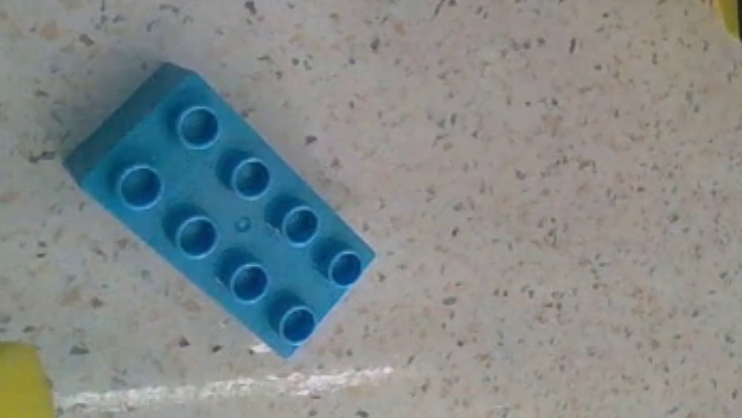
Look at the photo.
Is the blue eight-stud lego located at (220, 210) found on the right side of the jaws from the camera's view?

No

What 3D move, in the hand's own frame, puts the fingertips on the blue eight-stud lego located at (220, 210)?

Left: 5.0 cm, down: 3.0 cm and forward: 7.7 cm

